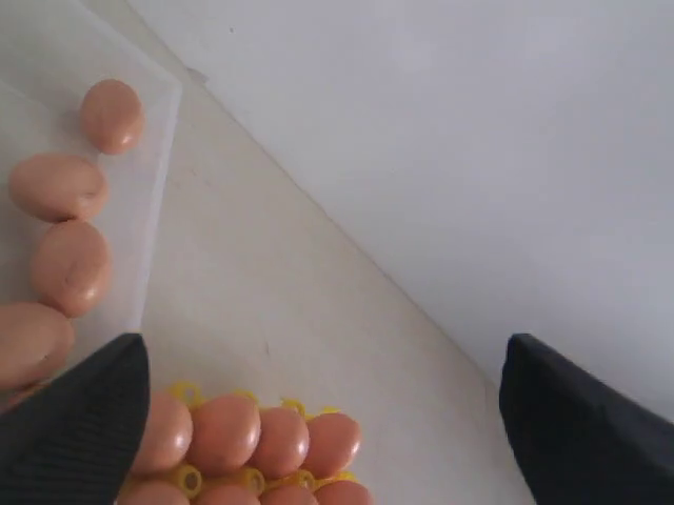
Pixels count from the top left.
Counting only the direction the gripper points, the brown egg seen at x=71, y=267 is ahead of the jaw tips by 170 mm.
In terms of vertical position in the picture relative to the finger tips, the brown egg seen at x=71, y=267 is further up.
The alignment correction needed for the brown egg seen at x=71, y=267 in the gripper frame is 147 mm to the left and 51 mm down.
